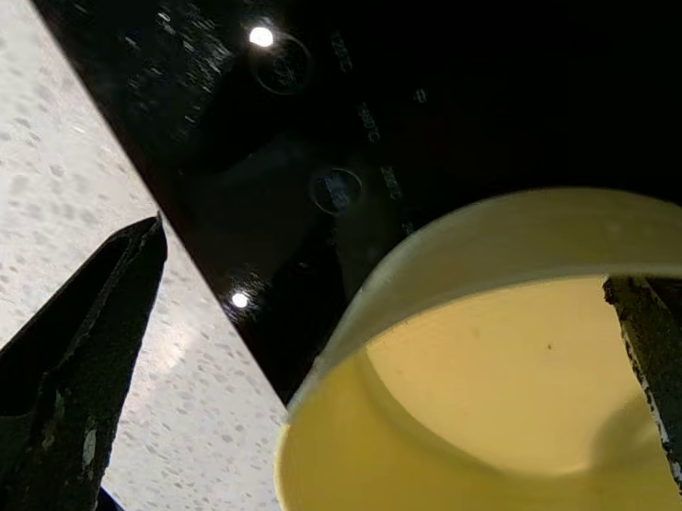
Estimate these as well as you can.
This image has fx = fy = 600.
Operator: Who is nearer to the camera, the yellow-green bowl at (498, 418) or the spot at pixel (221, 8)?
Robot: The spot at pixel (221, 8)
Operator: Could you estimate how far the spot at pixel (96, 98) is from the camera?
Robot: About 14 centimeters
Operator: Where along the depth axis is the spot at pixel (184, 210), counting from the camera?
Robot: About 16 centimeters
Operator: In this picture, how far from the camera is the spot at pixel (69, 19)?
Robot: About 13 centimeters
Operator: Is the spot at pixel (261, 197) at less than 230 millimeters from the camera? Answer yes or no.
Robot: Yes
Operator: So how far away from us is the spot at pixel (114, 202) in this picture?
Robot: About 18 centimeters
